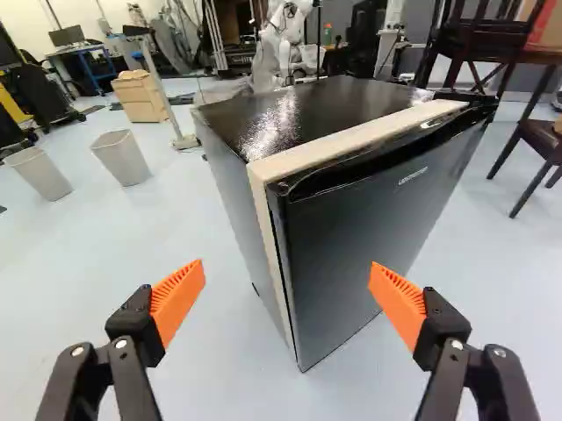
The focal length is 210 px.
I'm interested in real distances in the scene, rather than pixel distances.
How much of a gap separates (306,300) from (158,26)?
7.402m

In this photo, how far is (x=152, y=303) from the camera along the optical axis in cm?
12.4

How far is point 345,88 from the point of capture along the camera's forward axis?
509mm

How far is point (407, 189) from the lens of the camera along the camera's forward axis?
1.160 ft

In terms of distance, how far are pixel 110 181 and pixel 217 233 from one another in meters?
1.346

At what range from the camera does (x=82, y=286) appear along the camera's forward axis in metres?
1.055

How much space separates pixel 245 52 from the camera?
4.262 metres

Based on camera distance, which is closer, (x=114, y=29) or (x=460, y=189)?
(x=460, y=189)

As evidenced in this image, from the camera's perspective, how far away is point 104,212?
1500 millimetres

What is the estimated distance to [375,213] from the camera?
343 millimetres

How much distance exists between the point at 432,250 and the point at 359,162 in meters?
1.093

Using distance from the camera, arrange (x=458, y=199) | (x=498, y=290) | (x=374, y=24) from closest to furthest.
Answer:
(x=498, y=290), (x=458, y=199), (x=374, y=24)

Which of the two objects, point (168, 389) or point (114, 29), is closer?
point (168, 389)

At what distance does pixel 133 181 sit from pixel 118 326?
203.8cm

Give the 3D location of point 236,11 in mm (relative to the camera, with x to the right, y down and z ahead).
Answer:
(-976, -3803, 3740)

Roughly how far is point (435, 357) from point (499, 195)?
6.159 feet

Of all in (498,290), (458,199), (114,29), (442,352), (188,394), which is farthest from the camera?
(114,29)

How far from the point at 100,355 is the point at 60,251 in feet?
5.754

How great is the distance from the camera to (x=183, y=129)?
2621mm

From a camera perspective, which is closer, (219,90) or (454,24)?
(454,24)

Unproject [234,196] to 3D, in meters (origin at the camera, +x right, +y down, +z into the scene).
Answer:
(-0.106, -0.045, 0.402)

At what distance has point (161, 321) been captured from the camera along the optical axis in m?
0.119

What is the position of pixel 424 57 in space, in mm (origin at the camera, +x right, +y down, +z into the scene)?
(1331, -1610, 2034)
